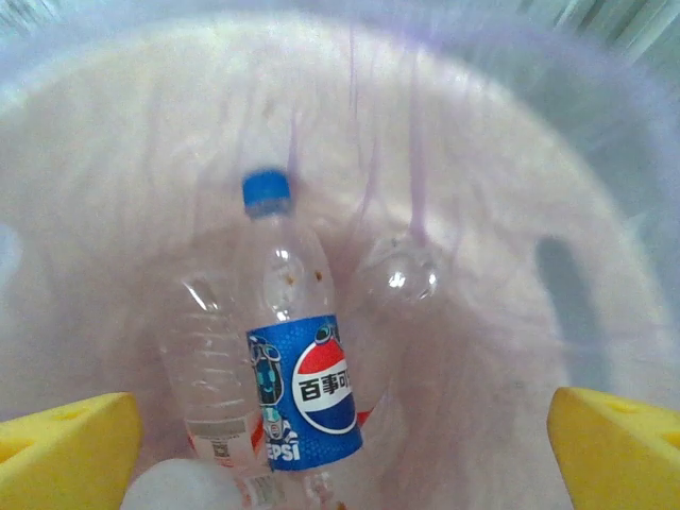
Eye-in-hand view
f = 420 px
[request] Please tell me the depth of the spot at pixel [577, 264] as seen from the camera. A rough figure will do. Don't use digits.
[reply] eighteen centimetres
[request] Which object lies further away from the lens, the spot at pixel [410, 218] or the spot at pixel [150, 22]?
[reply] the spot at pixel [410, 218]
[request] Which is the more faraway one, the spot at pixel [554, 258] or the spot at pixel [582, 18]?
[reply] the spot at pixel [582, 18]
[request] Say the depth of the spot at pixel [554, 147]. A rough figure will do. Don't use digits.
[reply] seventeen centimetres
[request] Let me know the depth of the spot at pixel [222, 117]. A rough figure will do. Don't use digits.
[reply] twenty-two centimetres
[request] Estimate how far the spot at pixel [582, 18] lies from the spot at pixel [577, 264] in the physical scene. A rough figure will do. Don't use digits.
[reply] twenty centimetres
